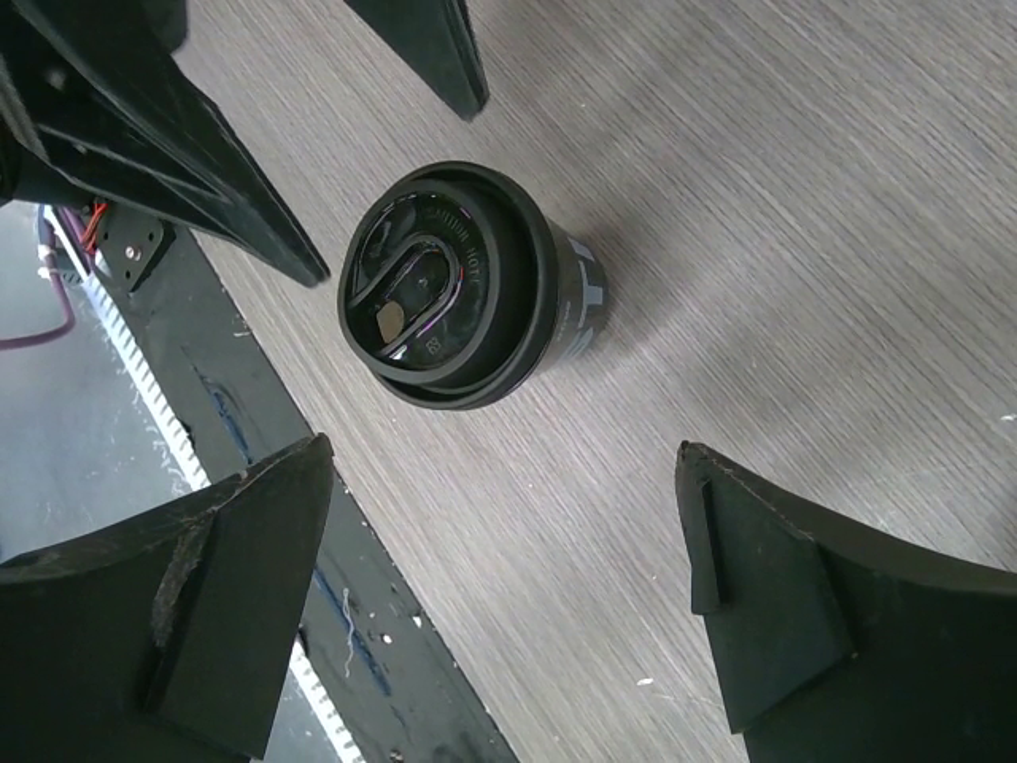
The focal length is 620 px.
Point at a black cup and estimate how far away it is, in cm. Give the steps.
Location: (467, 293)
Endpoints: (374, 205), (539, 370)
Apparent size = sqrt((539 - 374)^2 + (370 - 205)^2) = 233 px
Real size: about 8.3 cm
Distance from the camera = focal length * real size / apparent size = 620 * 8.3 / 233 = 22.1 cm
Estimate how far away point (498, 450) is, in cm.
33.5
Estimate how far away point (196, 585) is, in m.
0.087
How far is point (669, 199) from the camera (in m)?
0.282
